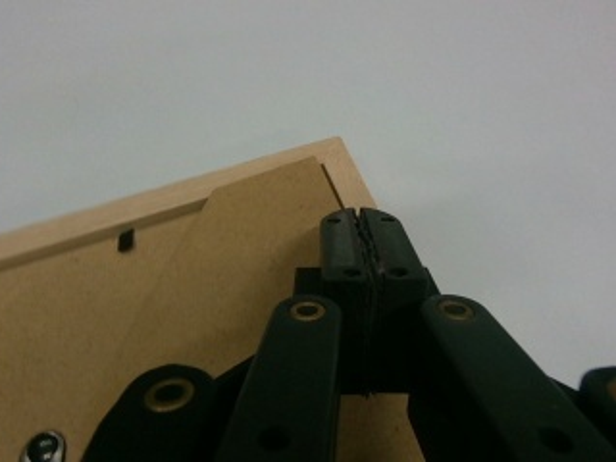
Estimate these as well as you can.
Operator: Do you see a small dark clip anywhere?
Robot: yes
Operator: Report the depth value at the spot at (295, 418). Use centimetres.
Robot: 5.1 centimetres
